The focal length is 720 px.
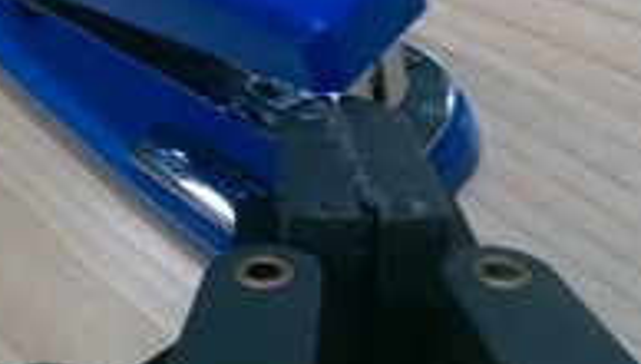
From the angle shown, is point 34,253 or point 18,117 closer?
point 34,253

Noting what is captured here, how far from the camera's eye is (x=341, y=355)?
81mm

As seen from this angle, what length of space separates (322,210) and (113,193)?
0.09m

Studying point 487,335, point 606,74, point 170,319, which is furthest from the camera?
point 606,74

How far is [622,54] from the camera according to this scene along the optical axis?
15.7 cm

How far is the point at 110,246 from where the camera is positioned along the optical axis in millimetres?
144

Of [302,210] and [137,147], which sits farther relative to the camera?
[137,147]

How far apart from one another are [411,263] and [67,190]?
100 mm

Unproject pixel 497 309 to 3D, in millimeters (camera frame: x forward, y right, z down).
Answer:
(68, 16, 12)

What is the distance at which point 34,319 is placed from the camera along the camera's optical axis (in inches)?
5.39

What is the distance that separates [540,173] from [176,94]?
75mm

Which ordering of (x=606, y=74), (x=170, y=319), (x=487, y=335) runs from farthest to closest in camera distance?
(x=606, y=74)
(x=170, y=319)
(x=487, y=335)

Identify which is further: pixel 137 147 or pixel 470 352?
pixel 137 147

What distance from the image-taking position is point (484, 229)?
0.14 meters

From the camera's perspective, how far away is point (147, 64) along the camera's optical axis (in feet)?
0.49

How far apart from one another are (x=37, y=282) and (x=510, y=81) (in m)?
0.11

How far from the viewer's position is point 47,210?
0.497 ft

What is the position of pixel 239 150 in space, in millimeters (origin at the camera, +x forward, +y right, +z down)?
(127, -15, -6)

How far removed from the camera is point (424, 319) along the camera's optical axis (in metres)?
0.08

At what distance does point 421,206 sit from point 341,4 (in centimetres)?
2.6

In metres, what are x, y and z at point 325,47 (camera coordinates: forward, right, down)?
(0.086, 0.001, -0.016)

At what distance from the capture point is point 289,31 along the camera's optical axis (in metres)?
0.09

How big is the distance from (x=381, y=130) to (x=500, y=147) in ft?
0.19
